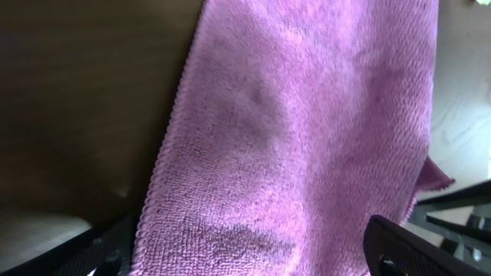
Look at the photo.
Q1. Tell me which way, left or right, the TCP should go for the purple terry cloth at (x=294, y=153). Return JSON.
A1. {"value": "right"}

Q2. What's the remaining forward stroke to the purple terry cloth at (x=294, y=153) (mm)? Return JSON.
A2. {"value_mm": 50}

